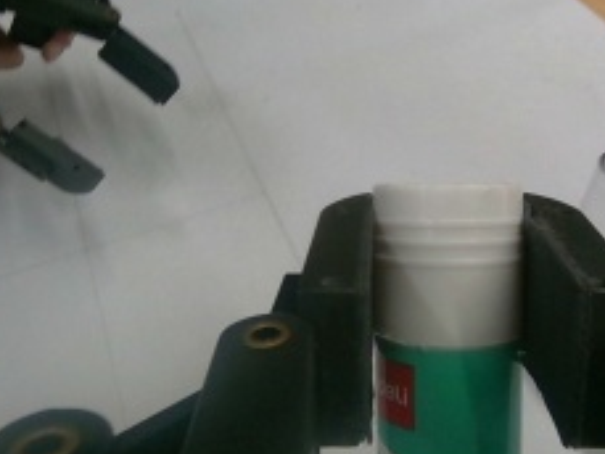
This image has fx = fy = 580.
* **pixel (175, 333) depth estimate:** 27.0 centimeters.
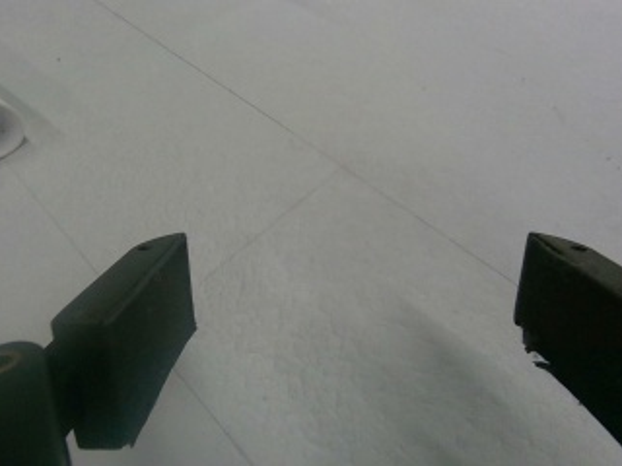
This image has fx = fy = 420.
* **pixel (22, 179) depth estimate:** 17.1 centimeters.
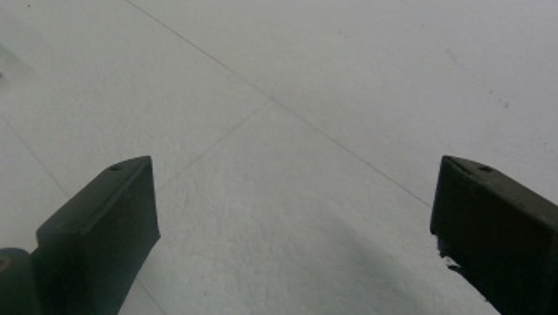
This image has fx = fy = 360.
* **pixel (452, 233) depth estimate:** 8.9 centimeters.
